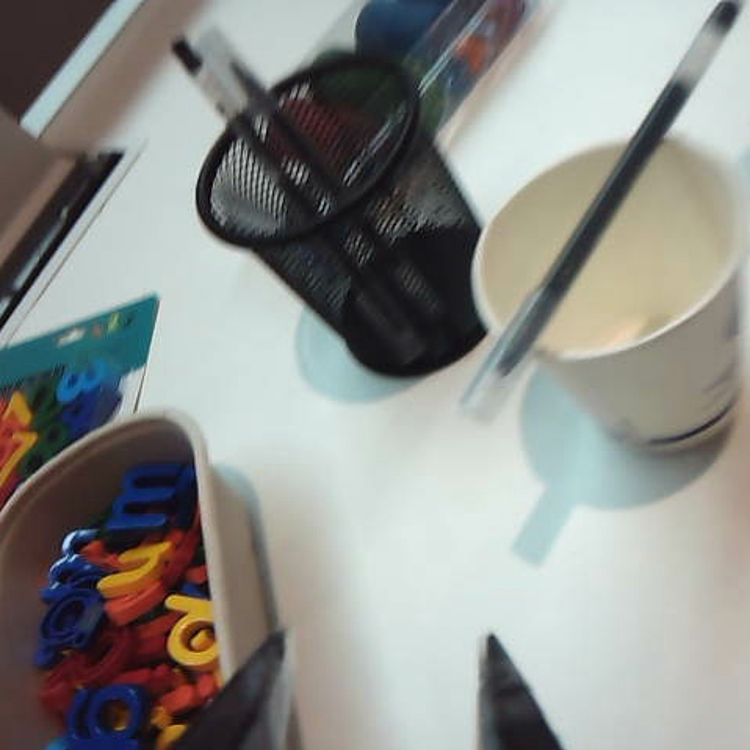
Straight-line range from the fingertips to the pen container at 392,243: 0.18 meters.
